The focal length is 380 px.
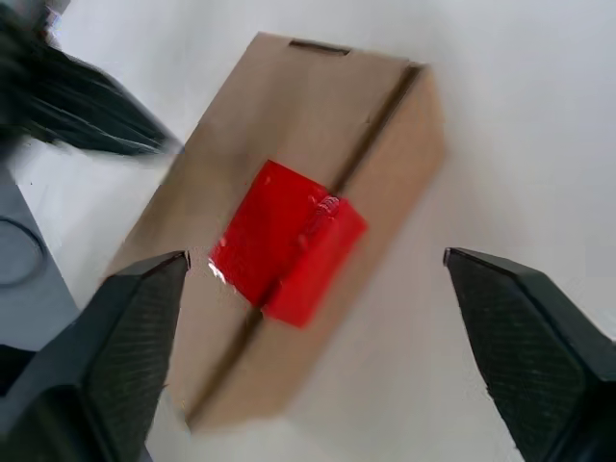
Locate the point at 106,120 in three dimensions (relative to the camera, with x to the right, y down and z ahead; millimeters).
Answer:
(-70, -39, 136)

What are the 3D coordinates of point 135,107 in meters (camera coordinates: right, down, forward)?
(-0.060, -0.044, 0.136)

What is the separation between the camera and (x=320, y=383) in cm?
16.7

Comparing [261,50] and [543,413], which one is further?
[261,50]

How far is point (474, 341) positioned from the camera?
0.09m

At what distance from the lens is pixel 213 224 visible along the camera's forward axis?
0.479 feet

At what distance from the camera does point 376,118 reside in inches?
5.02

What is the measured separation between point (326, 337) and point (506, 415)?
0.10 m

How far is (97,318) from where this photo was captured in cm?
6.3

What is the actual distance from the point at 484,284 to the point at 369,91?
80 mm

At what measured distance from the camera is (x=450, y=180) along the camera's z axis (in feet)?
0.53

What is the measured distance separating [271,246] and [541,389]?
84mm

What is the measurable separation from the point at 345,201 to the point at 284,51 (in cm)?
8.0

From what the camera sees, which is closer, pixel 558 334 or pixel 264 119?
pixel 558 334

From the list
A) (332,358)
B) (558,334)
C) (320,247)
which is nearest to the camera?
(558,334)

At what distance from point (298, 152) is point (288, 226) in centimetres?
3.0

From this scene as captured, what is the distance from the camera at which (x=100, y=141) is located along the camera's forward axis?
5.47 inches

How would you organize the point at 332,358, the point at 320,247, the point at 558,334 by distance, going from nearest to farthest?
the point at 558,334 → the point at 320,247 → the point at 332,358

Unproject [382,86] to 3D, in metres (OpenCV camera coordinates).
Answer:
(0.028, -0.050, 0.130)

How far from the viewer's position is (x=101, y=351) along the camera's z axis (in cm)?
5.7

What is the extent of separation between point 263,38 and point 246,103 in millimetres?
36

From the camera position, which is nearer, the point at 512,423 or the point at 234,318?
the point at 512,423

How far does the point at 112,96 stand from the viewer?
0.14 m
